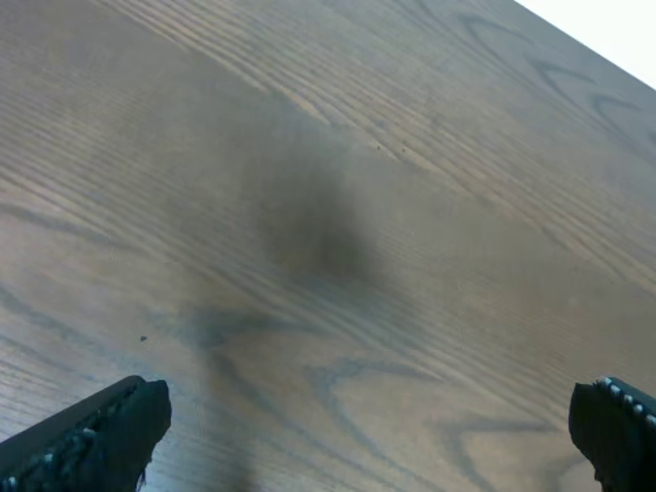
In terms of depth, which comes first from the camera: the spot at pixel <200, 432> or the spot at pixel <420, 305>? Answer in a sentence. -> That's the spot at pixel <200, 432>.
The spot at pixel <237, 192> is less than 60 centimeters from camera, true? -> Yes.
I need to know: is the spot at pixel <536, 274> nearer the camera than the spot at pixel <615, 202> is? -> Yes.
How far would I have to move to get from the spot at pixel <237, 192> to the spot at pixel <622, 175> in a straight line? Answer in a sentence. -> It's about 45.5 centimeters.
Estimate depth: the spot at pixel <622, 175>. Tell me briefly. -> 50.6 centimeters, roughly.
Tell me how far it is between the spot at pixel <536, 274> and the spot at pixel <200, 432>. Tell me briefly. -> About 32.4 centimeters, straight-line.
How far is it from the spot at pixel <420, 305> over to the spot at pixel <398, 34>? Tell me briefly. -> ~31.0 centimeters
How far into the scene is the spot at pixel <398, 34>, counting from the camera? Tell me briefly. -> Estimated at 49.0 centimeters.
